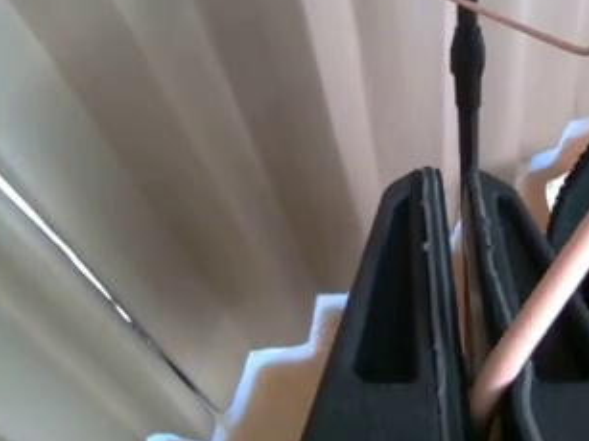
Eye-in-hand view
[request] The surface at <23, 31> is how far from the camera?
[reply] Roughly 68.0 cm from the viewpoint.
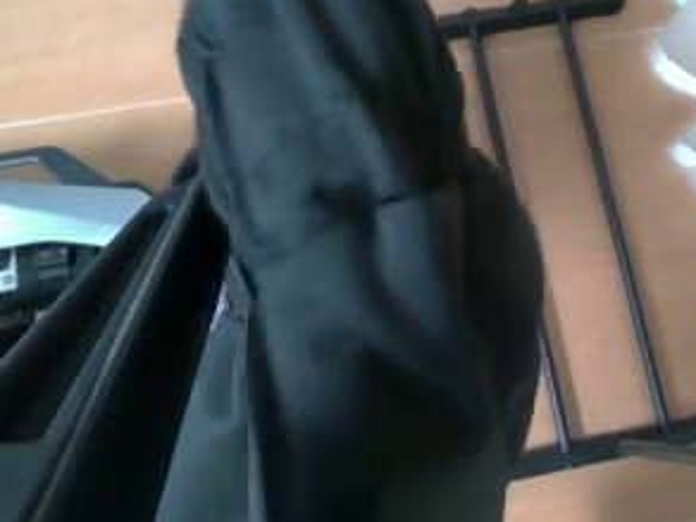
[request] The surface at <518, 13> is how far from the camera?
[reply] Roughly 128.7 cm from the viewpoint.
